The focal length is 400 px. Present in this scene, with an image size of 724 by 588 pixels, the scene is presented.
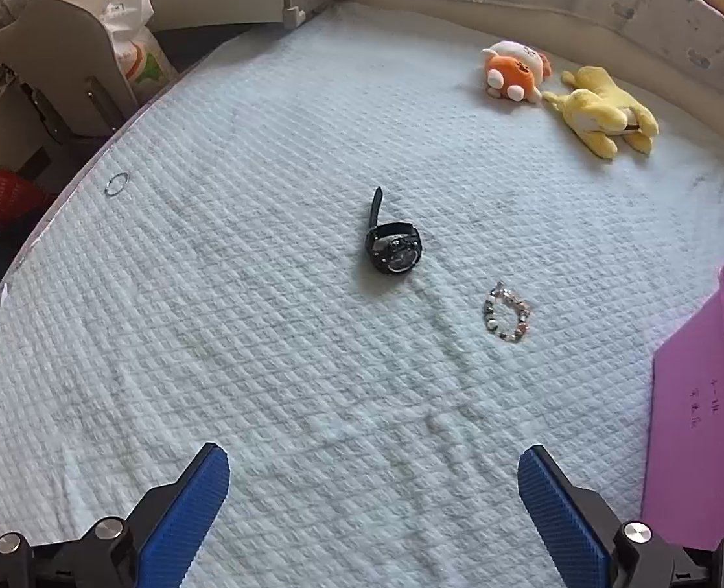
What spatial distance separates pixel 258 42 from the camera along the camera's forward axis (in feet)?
2.69

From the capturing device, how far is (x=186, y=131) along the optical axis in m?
0.64

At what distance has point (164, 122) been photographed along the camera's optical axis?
655 mm

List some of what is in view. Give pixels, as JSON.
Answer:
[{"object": "grey chair", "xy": [63, 69]}]

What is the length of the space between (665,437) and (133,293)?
693mm

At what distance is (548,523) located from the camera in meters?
0.09

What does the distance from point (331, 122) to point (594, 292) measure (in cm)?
50.1

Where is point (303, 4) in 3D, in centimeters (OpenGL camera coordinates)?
(-14.5, 70.0, -76.3)

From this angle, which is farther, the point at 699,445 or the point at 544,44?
the point at 544,44

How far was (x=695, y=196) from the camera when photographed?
2.102 ft

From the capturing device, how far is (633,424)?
1.289 ft

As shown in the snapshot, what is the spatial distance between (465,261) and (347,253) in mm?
153

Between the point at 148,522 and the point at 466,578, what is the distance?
14.28 inches

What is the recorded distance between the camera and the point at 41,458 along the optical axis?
0.34 m

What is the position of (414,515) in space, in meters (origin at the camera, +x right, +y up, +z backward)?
(0.051, -0.216, -0.344)

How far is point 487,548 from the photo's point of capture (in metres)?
0.33

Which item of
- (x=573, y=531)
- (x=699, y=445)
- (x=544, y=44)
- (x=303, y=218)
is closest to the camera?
(x=573, y=531)

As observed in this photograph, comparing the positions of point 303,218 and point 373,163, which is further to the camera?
point 373,163
